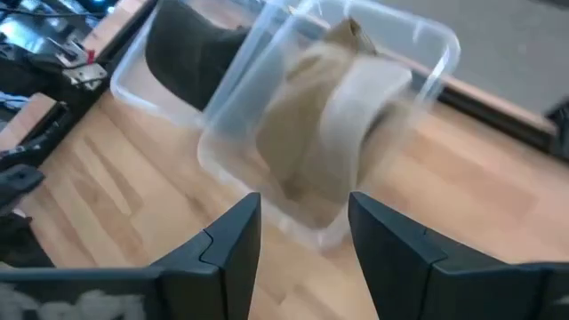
Q1. How far must the arm move sideways so the gripper is aligned with the tan cap at (329, 133)?
a: 3.3 centimetres to the right
b: 3.3 centimetres to the left
A1. a

Q2. How far forward of the tool tip is the tan cap at (329, 133), along the tool axis?
a: 17.6 centimetres
b: 27.1 centimetres
A2. a

